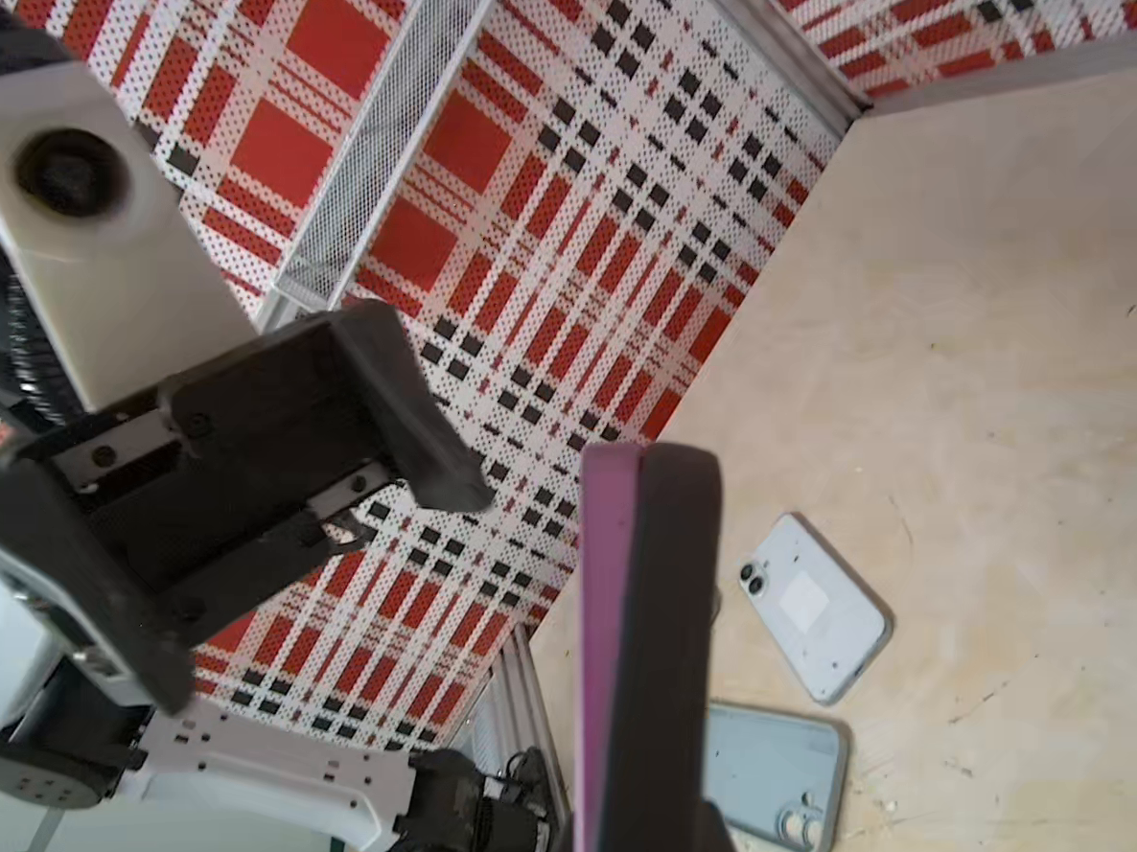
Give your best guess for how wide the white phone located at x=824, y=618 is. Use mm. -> 72 mm.
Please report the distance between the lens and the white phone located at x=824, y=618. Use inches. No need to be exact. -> 18 in.
